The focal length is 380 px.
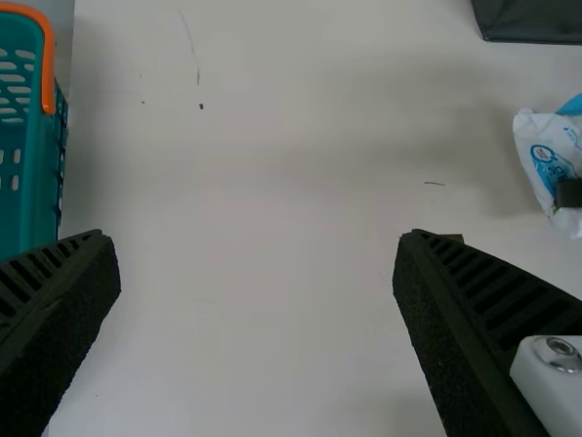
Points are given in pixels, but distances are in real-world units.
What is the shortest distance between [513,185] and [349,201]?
0.192 m

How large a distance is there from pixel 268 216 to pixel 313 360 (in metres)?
0.135

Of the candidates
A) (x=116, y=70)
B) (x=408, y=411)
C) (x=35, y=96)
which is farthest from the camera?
(x=116, y=70)

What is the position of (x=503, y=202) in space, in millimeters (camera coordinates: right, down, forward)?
(229, -17, 413)

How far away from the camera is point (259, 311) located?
1.114ft

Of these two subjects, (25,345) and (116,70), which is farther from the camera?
(116,70)

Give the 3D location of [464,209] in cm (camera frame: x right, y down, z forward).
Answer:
(18.2, -0.9, 40.3)

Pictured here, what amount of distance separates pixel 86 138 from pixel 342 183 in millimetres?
253

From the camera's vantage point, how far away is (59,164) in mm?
332

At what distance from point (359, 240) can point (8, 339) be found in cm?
32.7

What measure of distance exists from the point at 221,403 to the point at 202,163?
21.4 centimetres

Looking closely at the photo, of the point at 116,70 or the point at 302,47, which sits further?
the point at 302,47

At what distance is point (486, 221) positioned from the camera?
0.404 metres

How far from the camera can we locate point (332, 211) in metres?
0.377

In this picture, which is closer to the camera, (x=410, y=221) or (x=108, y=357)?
(x=108, y=357)

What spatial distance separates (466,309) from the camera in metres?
0.082

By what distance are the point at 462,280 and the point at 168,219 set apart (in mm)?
299

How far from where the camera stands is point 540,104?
46.2cm

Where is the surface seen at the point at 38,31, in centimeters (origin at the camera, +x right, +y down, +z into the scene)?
(-22.3, -16.5, 32.4)

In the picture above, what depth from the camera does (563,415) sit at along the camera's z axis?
0.187ft

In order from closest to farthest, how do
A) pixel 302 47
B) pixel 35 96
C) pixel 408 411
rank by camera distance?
pixel 35 96
pixel 408 411
pixel 302 47

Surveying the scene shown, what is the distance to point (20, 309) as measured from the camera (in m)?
0.075

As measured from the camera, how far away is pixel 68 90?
1.204 ft
